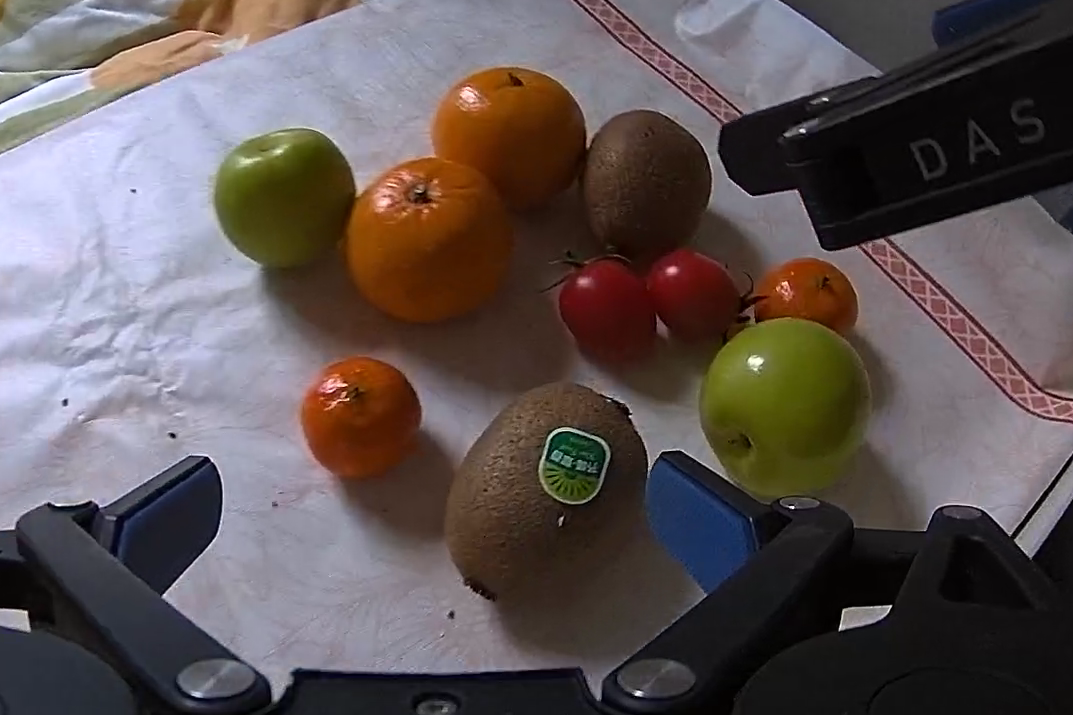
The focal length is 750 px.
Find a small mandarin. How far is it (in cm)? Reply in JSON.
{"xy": [359, 414], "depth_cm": 21.4}
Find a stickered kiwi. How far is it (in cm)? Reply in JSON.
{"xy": [544, 488], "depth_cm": 18.7}
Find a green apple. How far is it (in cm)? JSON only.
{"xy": [785, 406], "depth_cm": 19.3}
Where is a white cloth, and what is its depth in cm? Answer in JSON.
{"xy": [69, 303], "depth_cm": 27.8}
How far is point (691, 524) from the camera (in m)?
0.12
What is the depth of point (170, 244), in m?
0.30
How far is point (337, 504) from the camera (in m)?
0.23
